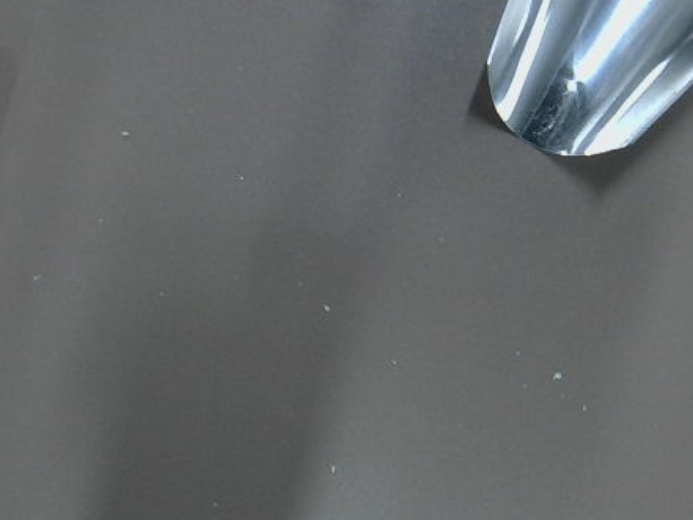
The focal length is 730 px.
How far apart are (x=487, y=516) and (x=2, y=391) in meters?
0.213

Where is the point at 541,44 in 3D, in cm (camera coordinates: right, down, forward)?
(7.7, -8.6, 29.3)

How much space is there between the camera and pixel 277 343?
30.6 cm

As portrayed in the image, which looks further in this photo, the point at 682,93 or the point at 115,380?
the point at 115,380

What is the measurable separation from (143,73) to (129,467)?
0.170 m

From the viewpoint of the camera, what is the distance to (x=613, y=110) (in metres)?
0.288

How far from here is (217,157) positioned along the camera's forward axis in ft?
1.024

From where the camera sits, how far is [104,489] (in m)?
0.305

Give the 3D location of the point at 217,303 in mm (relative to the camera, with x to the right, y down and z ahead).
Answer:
(-55, 19, 308)

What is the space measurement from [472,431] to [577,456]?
4.4 cm

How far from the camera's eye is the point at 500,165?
0.307 meters

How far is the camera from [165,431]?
30.5cm

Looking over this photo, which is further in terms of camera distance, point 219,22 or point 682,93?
point 219,22

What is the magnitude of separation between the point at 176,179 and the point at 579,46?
173 millimetres

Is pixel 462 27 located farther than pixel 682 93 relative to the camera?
Yes

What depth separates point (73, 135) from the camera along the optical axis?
0.316 m

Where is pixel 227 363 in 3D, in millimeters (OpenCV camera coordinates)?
(-51, 44, 306)

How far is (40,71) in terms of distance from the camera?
318 millimetres

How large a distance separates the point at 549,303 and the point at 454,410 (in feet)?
0.194

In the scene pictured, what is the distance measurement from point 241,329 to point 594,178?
161 millimetres

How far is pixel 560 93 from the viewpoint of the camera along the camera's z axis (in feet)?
0.960
